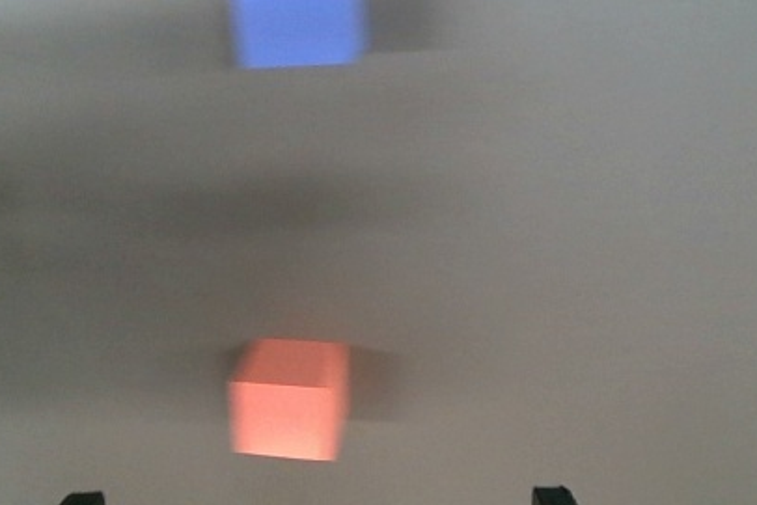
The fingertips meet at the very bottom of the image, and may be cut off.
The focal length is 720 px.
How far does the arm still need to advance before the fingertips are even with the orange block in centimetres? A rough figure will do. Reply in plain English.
It's 31 centimeters.

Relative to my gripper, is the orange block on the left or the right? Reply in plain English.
Should be left.

